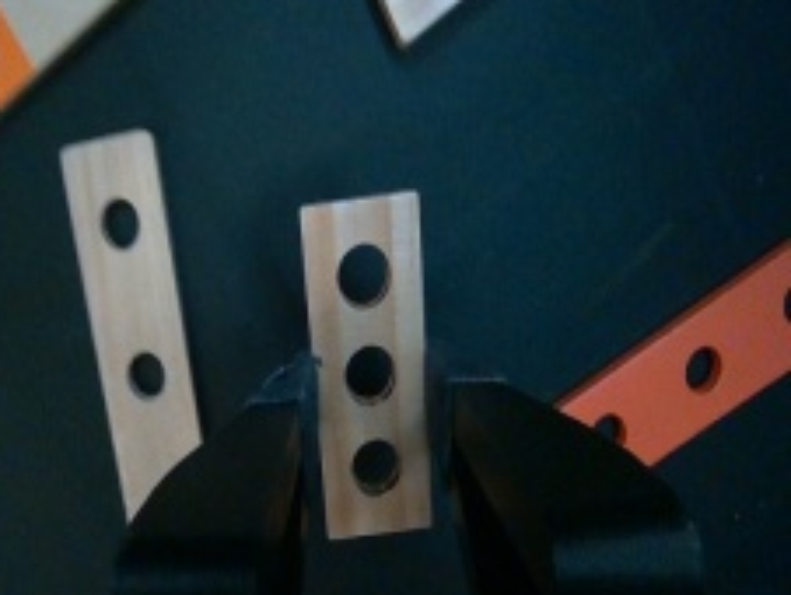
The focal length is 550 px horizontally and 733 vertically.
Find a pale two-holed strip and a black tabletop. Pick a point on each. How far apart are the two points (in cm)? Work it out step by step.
Pale two-holed strip: pixel (134, 320), depth: about 17.5 cm
Black tabletop: pixel (635, 180), depth: about 17.8 cm
Difference across the image: about 16.5 cm
Depth difference = 17.8 - 17.5 = 0.3 cm
Straight-line distance = sqrt(difference across the image^2 + depth difference^2) = sqrt(16.5^2 + 0.3^2) = 16.5 cm
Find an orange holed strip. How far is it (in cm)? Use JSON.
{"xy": [698, 362], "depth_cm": 18.7}
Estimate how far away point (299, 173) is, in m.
0.175
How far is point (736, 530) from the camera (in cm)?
19.2
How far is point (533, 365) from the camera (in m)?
0.184
